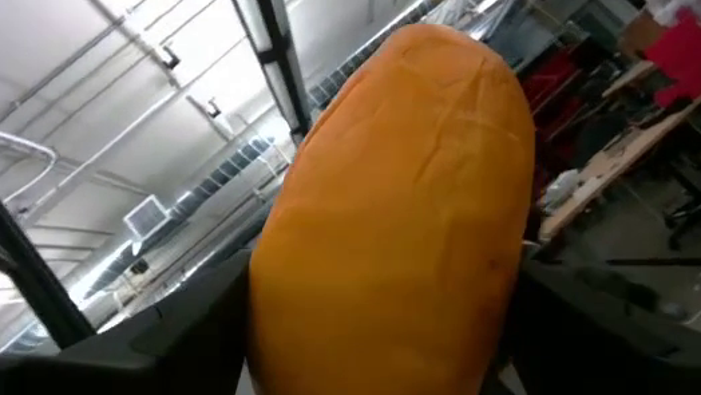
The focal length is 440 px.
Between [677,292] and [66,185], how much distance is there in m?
3.80

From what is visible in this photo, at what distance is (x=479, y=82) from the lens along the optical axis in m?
0.09

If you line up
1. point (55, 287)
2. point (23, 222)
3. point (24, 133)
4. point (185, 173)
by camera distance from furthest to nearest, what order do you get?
point (185, 173), point (23, 222), point (24, 133), point (55, 287)

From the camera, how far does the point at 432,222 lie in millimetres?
78

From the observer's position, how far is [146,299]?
449.2cm

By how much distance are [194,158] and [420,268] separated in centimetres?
409.1

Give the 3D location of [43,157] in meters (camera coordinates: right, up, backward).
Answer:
(-1.864, 0.243, -2.505)

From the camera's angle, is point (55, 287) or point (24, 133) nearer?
point (55, 287)

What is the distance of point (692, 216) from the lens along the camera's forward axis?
2859mm

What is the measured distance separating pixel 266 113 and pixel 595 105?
10.131 feet

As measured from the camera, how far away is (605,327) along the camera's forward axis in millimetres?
67

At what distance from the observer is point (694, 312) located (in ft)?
7.36

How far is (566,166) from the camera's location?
4.29 meters

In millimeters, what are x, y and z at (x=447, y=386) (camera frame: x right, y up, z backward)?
(17, -34, -78)

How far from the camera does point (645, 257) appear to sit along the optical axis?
3.03 metres

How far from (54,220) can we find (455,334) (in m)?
3.77

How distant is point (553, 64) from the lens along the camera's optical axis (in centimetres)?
476.7

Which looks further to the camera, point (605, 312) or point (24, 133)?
point (24, 133)

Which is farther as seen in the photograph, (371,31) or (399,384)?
(371,31)

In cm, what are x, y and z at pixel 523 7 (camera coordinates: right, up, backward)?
(217.4, 239.1, -549.3)

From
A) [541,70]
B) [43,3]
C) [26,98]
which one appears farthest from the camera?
[541,70]

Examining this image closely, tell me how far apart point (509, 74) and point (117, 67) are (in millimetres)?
2851

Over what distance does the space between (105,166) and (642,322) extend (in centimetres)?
349.5
